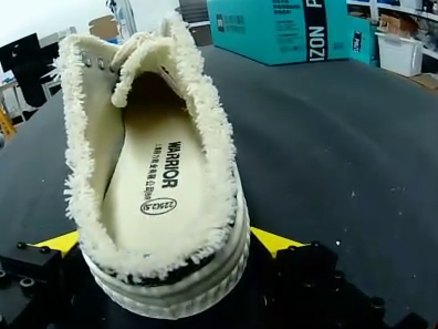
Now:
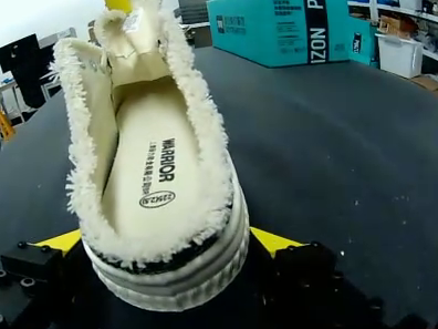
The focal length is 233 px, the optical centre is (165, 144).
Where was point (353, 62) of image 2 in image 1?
[352, 61]
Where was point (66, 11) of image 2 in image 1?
[68, 10]
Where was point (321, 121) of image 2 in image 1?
[319, 117]
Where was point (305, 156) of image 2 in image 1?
[303, 151]
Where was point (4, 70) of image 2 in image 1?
[5, 69]
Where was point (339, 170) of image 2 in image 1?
[336, 164]
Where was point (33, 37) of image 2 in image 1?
[34, 36]
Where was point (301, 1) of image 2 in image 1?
[300, 0]
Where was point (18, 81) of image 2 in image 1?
[19, 80]
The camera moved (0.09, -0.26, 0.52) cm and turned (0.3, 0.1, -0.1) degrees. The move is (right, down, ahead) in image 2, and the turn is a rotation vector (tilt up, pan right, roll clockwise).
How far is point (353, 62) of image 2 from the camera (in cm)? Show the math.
Match in image 1: (352, 61)
Lens distortion: too large to triangulate
Depth ≈ 36.3 cm
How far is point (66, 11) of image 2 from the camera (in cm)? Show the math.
Match in image 1: (68, 10)
Lens distortion: too large to triangulate
Depth ≈ 277.9 cm
